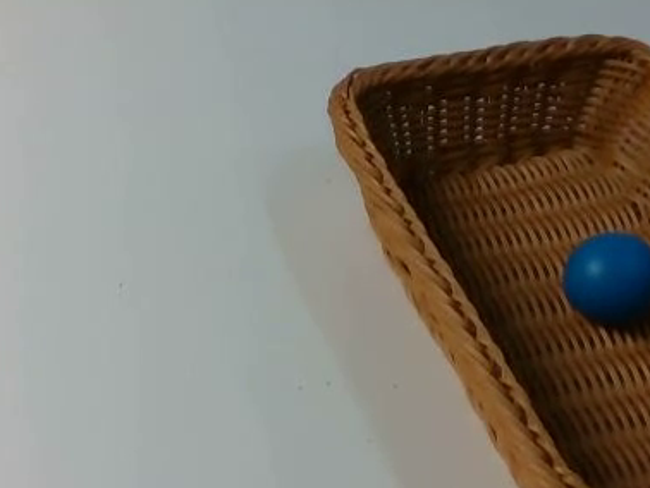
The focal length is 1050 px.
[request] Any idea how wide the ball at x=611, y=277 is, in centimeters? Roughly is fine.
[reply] 4 cm
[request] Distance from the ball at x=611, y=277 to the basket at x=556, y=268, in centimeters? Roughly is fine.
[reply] 5 cm
